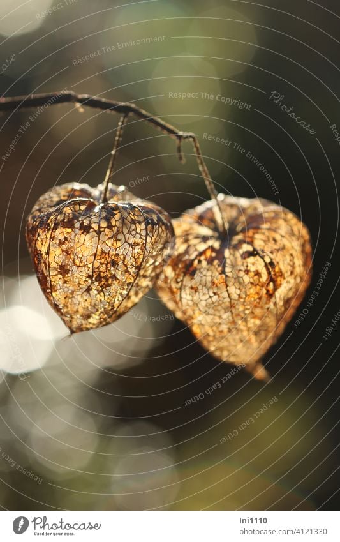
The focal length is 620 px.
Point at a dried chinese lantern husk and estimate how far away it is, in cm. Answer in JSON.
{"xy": [237, 277], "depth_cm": 16.6}
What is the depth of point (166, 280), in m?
0.174
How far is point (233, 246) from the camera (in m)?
0.171
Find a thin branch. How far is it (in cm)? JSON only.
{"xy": [113, 156], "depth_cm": 16.9}
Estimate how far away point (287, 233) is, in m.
0.175
